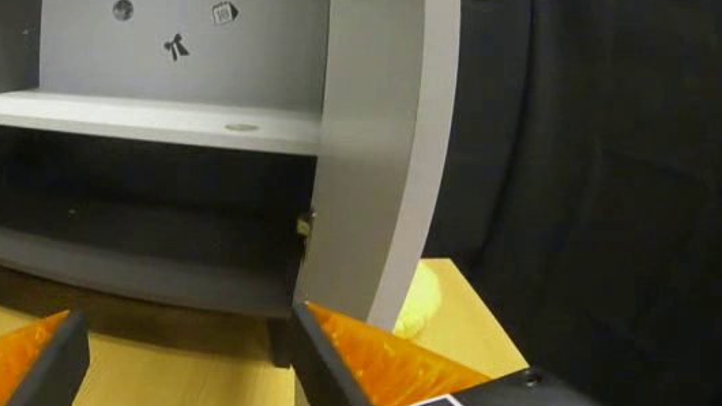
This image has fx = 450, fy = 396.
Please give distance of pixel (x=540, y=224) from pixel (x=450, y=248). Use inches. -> Looks like 11.1 in.
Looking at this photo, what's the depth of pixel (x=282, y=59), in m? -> It's 0.605 m away.
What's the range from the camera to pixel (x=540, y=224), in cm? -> 114.0 cm, roughly.
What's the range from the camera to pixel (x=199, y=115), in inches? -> About 18.6 in.
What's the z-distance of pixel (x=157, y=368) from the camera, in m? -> The depth is 0.474 m.
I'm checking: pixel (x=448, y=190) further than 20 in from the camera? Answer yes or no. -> yes
